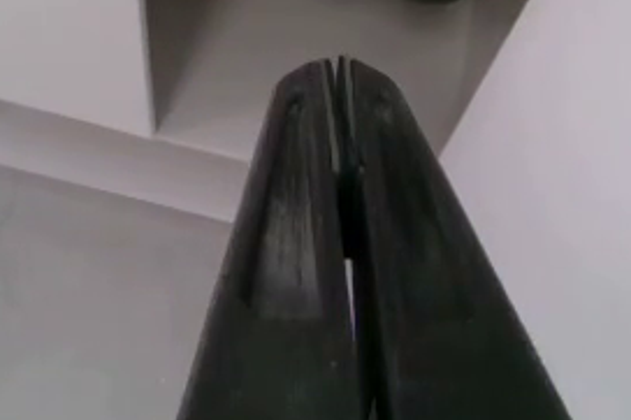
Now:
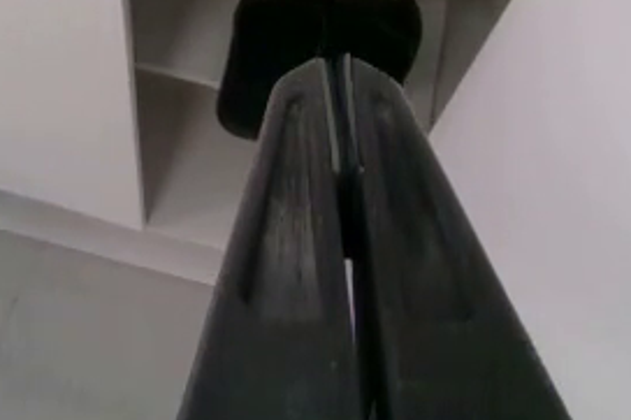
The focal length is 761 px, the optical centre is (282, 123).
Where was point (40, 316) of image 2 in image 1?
[20, 262]
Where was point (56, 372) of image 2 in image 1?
[39, 329]
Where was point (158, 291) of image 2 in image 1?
[167, 230]
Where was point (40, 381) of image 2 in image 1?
[19, 340]
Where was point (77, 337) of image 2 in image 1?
[66, 287]
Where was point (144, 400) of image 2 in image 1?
[150, 363]
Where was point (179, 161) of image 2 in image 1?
[192, 62]
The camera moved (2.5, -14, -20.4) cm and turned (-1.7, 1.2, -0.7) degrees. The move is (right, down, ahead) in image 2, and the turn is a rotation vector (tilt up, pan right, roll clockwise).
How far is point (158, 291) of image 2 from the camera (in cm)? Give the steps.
In image 1: (167, 230)
Lens distortion: small
Without the rotation = (167, 230) rotated by (1.7, -1.2, 0.7) degrees = (150, 206)
Disparity in y = 206 − 291 = -85 px
Pixels from centre = 206 − 123 = 83 px
Depth = (focal length × move down − pixels from centre × move ahead) ÷ disparity = (761 × (-14) − 83 × (-20.4)) ÷ (-85) = (-10654 − (-1693.2)) ÷ (-85) = -8960.8 ÷ (-85) = 105.4 cm
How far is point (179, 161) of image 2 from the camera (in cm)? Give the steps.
In image 1: (192, 62)
Lens distortion: small
Without the rotation = (192, 62) rotated by (1.7, -1.2, 0.7) degrees = (176, 38)
Disparity in y = 38 − 161 = -123 px
Pixels from centre = 38 − 123 = -85 px
Depth = (focal length × move down − pixels from centre × move ahead) ÷ disparity = (761 × (-14) − (-85) × (-20.4)) ÷ (-123) = (-10654 − 1734) ÷ (-123) = -12388 ÷ (-123) = 100.7 cm
